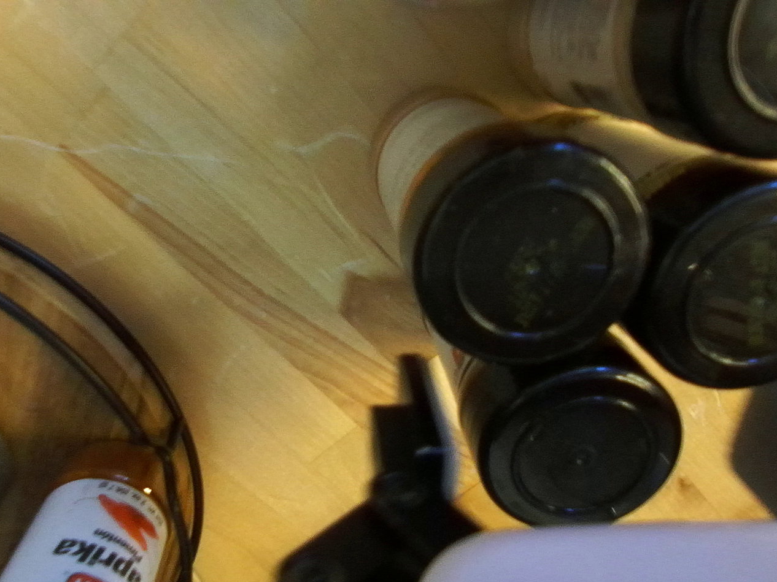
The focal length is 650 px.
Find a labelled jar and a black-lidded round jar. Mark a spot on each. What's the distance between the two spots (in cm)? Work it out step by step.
Labelled jar: pixel (514, 208), depth ≈ 11.7 cm
Black-lidded round jar: pixel (568, 422), depth ≈ 13.7 cm
Gap across the image ≈ 4.5 cm
Depth gap = 13.7 − 11.7 = 2.0 cm
Total distance = √(gap across the image² + depth gap²) = √(4.5² + 2.0²) = 4.9 cm
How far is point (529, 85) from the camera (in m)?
0.203
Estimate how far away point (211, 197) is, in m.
0.221
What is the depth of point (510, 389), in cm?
14.0
